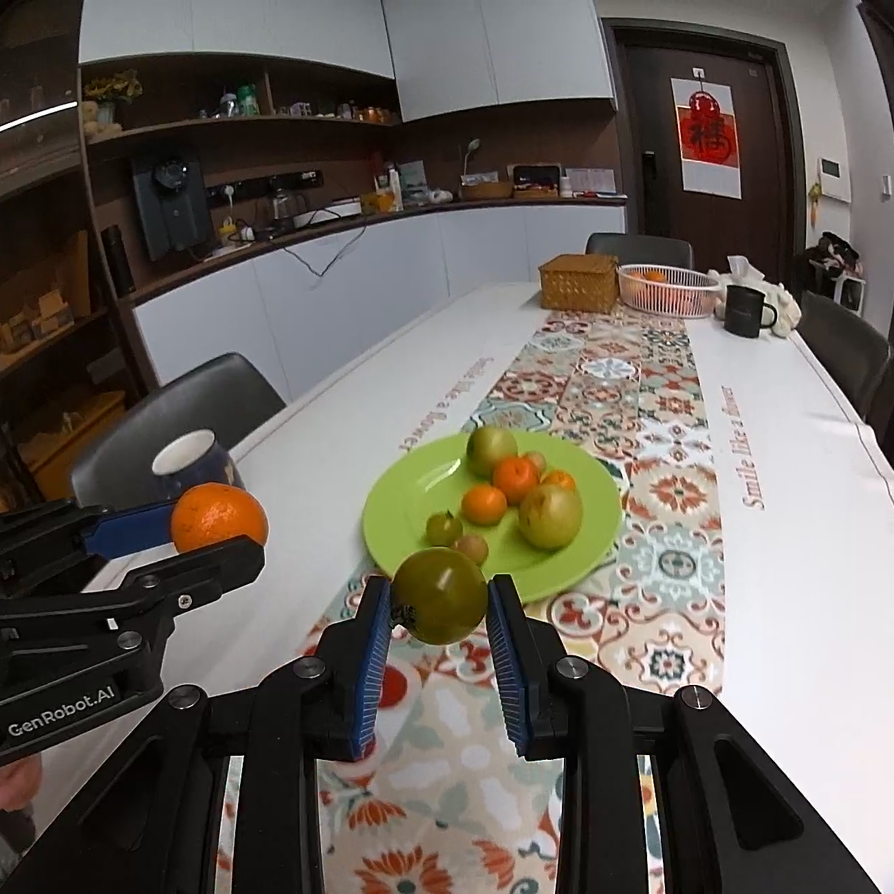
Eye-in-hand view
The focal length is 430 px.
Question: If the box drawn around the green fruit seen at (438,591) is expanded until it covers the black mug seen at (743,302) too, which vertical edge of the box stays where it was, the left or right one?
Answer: left

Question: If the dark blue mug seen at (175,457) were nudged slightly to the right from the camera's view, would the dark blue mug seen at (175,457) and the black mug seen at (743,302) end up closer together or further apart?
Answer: closer together

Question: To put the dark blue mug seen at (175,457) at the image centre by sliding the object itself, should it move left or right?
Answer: right

